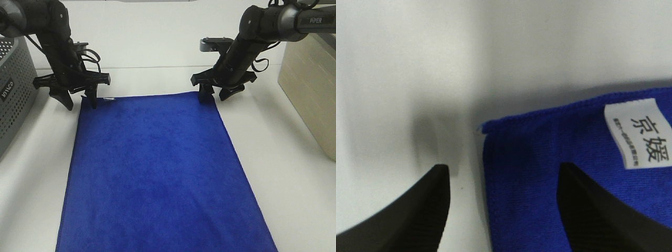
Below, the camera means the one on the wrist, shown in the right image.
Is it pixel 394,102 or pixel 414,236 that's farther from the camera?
Pixel 394,102
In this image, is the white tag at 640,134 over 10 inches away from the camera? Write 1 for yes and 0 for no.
0
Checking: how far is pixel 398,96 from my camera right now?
5.1 inches
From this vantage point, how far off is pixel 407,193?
3.5 inches
